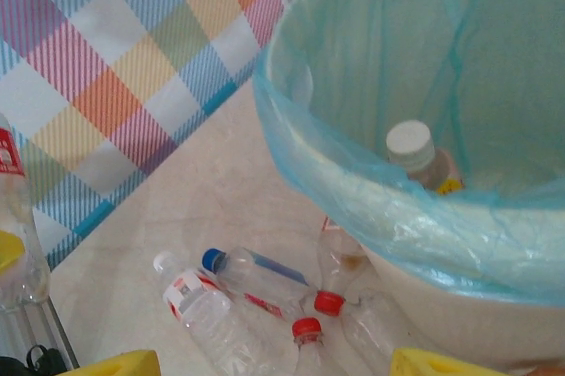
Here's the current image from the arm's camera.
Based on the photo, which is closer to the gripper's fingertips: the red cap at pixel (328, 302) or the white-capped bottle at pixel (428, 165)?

the white-capped bottle

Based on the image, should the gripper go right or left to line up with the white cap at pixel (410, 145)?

right

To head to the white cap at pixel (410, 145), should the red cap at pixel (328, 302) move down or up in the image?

up

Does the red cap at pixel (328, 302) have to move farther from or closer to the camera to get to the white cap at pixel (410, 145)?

closer

